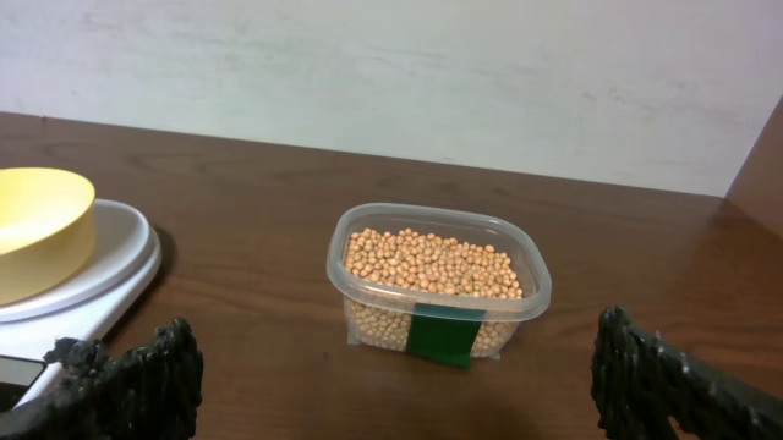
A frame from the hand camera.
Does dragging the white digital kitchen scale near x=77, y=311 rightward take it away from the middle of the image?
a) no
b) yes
a
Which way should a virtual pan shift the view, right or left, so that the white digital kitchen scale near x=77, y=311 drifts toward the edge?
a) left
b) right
b
